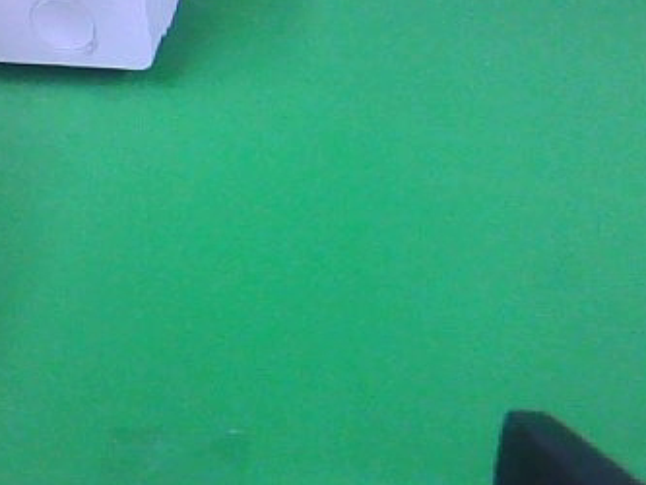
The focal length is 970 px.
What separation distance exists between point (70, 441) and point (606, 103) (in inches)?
12.80

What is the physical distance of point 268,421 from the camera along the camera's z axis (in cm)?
40.1

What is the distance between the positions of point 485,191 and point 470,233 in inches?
1.14

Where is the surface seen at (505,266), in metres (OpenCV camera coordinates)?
(0.083, 0.011, 0.458)

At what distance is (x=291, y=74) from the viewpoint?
53.6 cm

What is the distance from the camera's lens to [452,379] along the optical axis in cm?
41.8

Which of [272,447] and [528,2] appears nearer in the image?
[272,447]

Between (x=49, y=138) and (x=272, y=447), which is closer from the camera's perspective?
(x=272, y=447)

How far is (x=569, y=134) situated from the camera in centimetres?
51.4

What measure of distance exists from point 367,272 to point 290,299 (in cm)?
3.9

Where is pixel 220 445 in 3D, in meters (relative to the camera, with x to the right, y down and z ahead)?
(-0.042, 0.082, 0.393)

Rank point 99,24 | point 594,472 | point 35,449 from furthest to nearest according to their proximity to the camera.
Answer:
point 99,24, point 35,449, point 594,472

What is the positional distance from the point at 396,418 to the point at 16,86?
0.927ft

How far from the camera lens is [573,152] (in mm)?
506

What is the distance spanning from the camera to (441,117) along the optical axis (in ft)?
1.703

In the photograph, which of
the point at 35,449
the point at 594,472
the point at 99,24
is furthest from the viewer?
the point at 99,24

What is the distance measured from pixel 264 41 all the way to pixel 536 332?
0.231 meters

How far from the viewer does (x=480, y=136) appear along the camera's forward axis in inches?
20.10

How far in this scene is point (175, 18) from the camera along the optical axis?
0.565 metres

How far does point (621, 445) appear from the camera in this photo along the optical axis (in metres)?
0.403

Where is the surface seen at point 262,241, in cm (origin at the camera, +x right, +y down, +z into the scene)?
(-2.9, 0.0, 46.1)

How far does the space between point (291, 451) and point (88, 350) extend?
100mm

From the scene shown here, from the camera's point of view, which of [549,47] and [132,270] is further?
[549,47]
